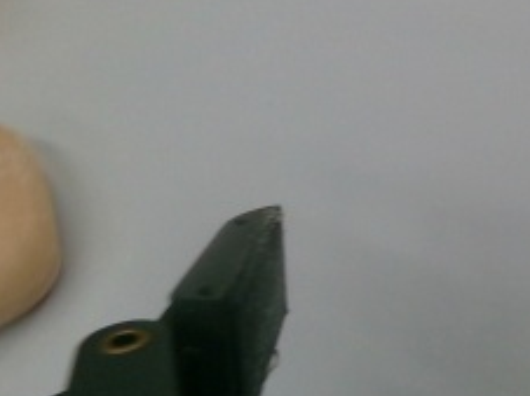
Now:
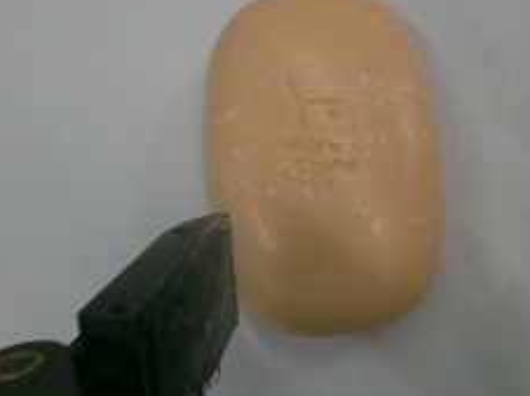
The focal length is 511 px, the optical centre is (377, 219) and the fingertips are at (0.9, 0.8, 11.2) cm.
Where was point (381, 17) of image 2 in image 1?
[9, 139]
